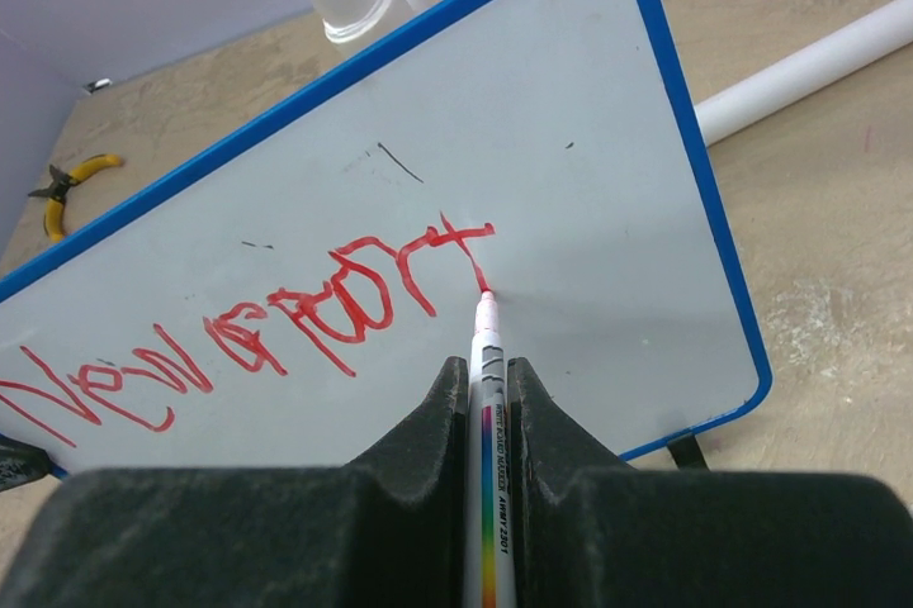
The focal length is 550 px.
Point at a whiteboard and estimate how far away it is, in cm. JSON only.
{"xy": [230, 332], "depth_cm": 20.4}
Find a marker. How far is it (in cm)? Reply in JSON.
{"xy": [487, 547], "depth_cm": 9.6}
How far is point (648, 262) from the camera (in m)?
0.20
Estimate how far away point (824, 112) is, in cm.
31.9
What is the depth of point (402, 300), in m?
0.20
